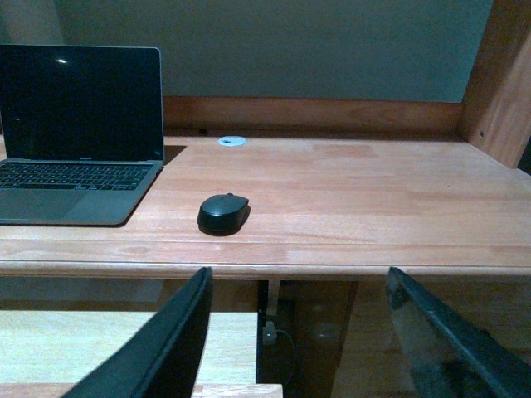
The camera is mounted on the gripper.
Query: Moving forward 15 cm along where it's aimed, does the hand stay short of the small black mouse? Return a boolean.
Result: True
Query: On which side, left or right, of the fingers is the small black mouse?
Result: Left
